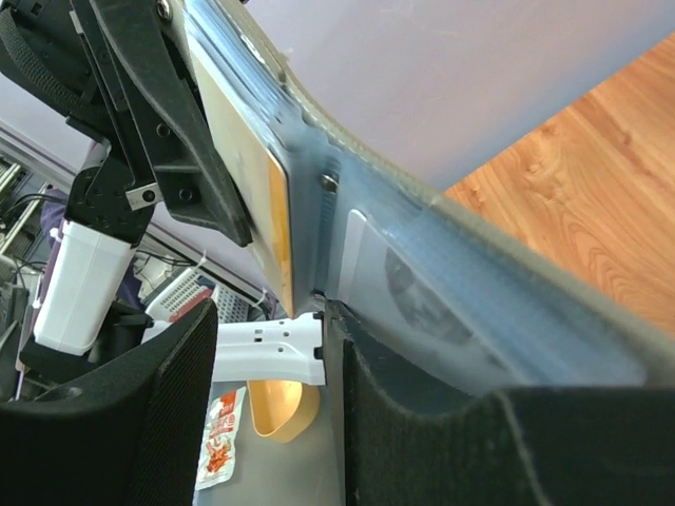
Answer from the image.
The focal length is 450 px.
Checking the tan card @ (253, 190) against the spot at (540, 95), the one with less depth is the tan card @ (253, 190).
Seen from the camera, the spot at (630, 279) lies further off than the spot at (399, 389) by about 0.371 m.
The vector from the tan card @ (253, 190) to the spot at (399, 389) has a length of 0.083 m.
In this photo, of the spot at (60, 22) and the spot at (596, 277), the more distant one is the spot at (596, 277).
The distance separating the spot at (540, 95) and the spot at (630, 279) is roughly 0.303 m.
